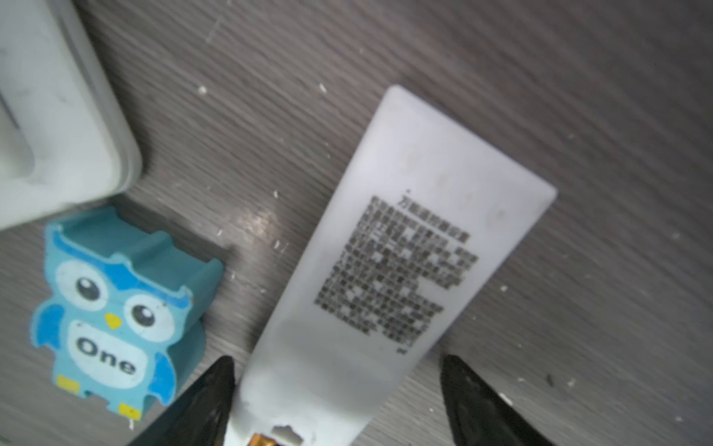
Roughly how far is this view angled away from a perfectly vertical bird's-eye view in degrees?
19°
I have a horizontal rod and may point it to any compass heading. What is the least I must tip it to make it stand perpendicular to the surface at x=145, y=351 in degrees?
88°
